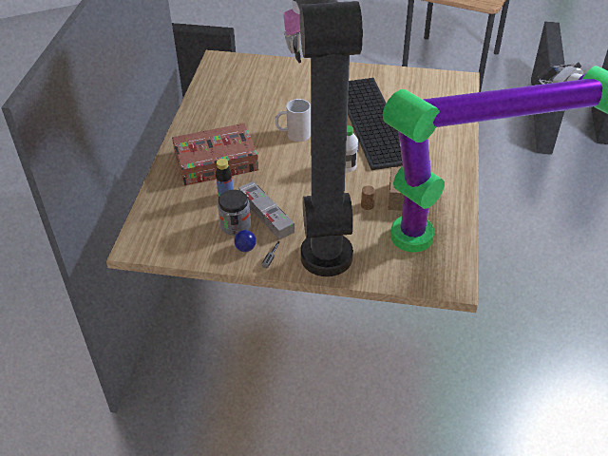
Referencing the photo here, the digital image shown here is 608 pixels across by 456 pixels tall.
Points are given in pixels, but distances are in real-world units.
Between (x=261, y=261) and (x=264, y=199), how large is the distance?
0.199m

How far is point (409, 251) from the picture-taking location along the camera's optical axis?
6.365 feet

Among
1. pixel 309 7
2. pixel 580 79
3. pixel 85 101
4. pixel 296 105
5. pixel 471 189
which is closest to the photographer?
pixel 309 7

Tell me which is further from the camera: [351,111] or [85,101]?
[351,111]

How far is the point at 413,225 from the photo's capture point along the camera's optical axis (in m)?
1.907

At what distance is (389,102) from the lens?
1641 millimetres

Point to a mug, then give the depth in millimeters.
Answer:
(296, 120), 2213 millimeters

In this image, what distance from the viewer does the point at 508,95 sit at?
1.679m

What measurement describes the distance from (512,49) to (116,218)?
2541 millimetres

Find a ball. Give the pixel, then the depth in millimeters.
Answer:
[245, 240], 1913 millimeters

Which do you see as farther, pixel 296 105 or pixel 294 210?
pixel 296 105

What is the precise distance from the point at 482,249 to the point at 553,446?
0.850m

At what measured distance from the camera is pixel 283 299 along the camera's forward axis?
2.803 metres

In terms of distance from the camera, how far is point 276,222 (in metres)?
1.977

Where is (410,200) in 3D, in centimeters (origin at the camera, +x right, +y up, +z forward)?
(26.2, 6.6, 185.4)

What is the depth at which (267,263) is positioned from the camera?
1900 millimetres

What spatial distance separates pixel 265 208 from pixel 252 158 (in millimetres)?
196

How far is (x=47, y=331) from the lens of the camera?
2712mm

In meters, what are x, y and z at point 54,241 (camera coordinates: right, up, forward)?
(-0.626, -0.035, 1.901)
